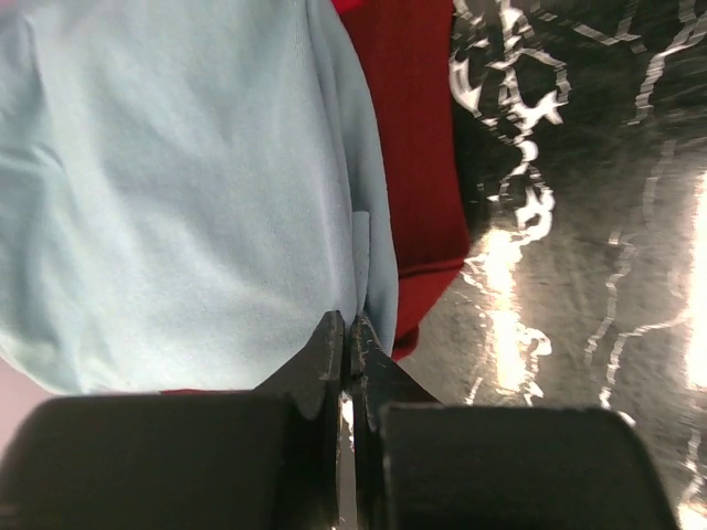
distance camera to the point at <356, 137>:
16.9 cm
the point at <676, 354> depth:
21.2 cm
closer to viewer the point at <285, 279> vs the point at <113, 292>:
the point at <285, 279>
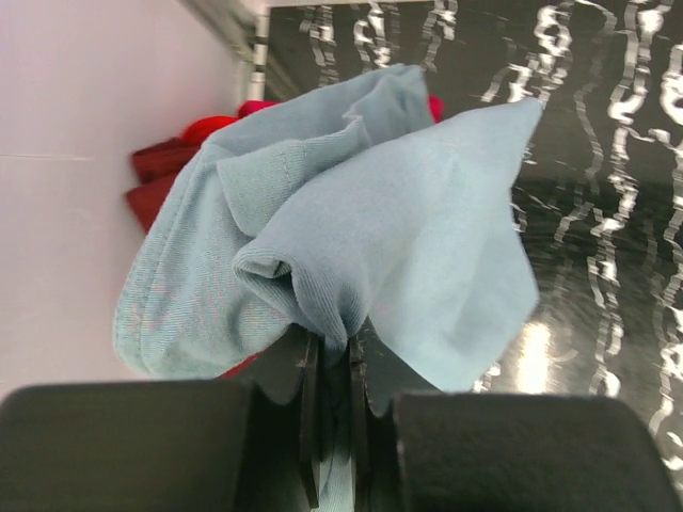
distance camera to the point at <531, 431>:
3.2 cm
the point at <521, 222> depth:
37.2 cm
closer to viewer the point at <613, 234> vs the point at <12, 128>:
the point at <12, 128>
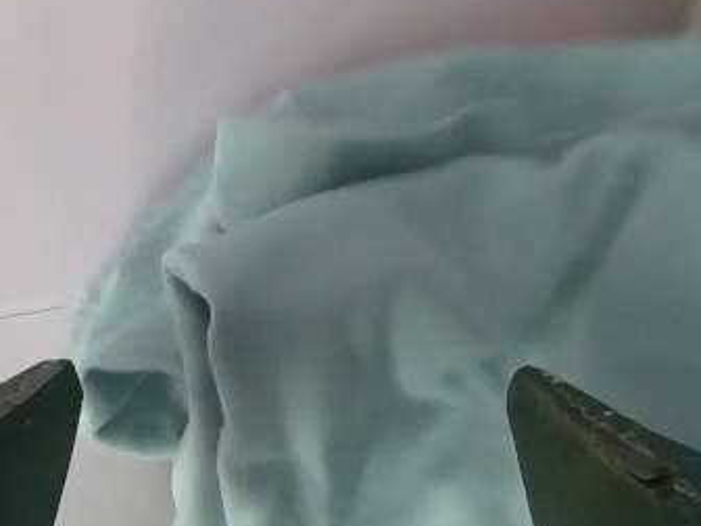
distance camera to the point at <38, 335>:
18.4 cm
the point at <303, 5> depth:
19.9 cm
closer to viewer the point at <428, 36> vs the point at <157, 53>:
the point at <157, 53>
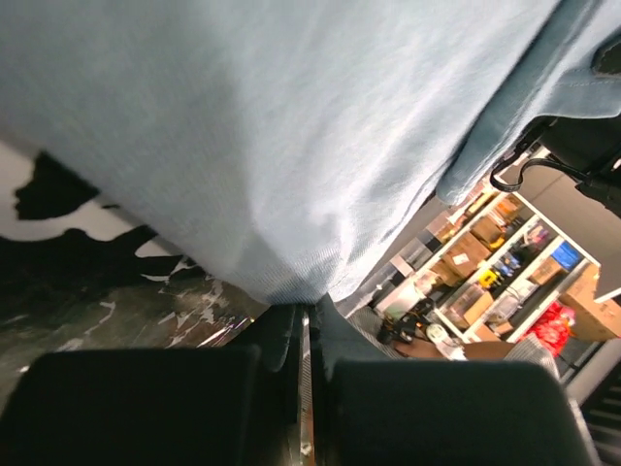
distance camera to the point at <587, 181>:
33.6 cm
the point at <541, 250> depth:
362.5 cm
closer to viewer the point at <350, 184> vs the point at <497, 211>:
the point at <350, 184>
